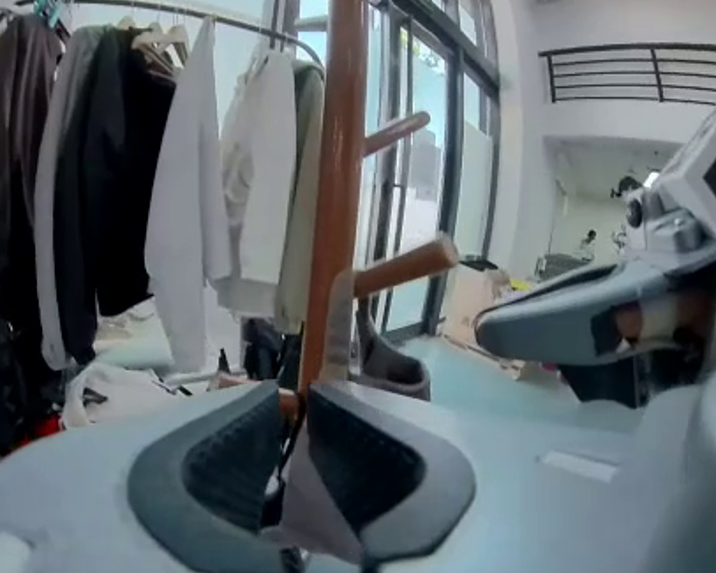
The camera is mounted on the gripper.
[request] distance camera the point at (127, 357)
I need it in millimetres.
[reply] ~1016 mm
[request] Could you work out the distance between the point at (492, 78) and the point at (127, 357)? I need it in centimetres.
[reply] ~383 cm
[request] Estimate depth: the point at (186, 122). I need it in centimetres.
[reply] ~37 cm
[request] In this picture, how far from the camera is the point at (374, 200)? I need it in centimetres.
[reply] ~155 cm
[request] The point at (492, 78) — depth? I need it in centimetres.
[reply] ~226 cm
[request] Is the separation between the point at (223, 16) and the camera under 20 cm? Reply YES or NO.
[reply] NO
